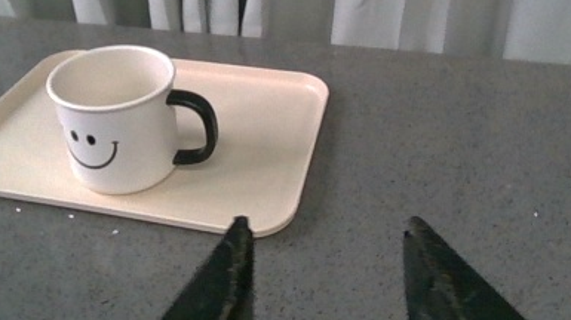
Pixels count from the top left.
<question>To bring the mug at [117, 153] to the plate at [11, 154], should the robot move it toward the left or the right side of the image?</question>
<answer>left</answer>
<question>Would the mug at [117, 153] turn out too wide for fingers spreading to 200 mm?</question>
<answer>no</answer>
